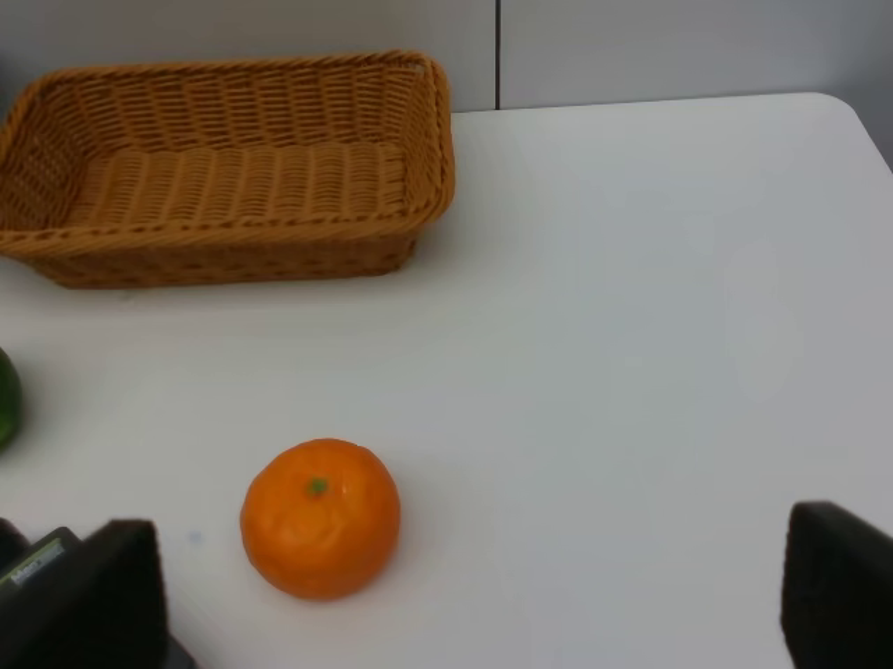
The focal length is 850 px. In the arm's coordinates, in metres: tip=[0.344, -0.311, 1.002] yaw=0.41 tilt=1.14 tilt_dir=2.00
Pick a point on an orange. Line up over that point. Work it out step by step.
Orange: at (321, 512)
Where the gripper would land: below the picture
Offset right in the picture ≈ -0.062 m
Offset up in the picture ≈ 0.137 m
Picture right, in the arm's axes = (cos(yaw), sin(yaw)) = (cos(0.41), sin(0.41)) = (0.917, 0.399)
Picture up, in the arm's axes = (-sin(yaw), cos(yaw)) = (-0.399, 0.917)
Move = offset right × picture right + offset up × picture up = -0.062 × (0.917, 0.399) + 0.137 × (-0.399, 0.917) = (-0.112, 0.101) m
Target = tip + move = (0.344, -0.311) + (-0.112, 0.101) = (0.232, -0.210) m
Length of the move = √((-0.112)² + 0.101²) = 0.151 m
Already lined up (within 0.02 m)? 0.151 ≥ 0.02, so no
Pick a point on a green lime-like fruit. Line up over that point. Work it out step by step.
Green lime-like fruit: at (10, 389)
Where the gripper would land: below the picture
Offset right in the picture ≈ -0.237 m
Offset up in the picture ≈ 0.233 m
Picture right, in the arm's axes = (cos(yaw), sin(yaw)) = (cos(0.41), sin(0.41)) = (0.917, 0.399)
Picture up, in the arm's axes = (-sin(yaw), cos(yaw)) = (-0.399, 0.917)
Move = offset right × picture right + offset up × picture up = -0.237 × (0.917, 0.399) + 0.233 × (-0.399, 0.917) = (-0.310, 0.119) m
Target = tip + move = (0.344, -0.311) + (-0.310, 0.119) = (0.034, -0.192) m
Length of the move = √((-0.310)² + 0.119²) = 0.332 m
Already lined up (within 0.02 m)? 0.332 ≥ 0.02, so no
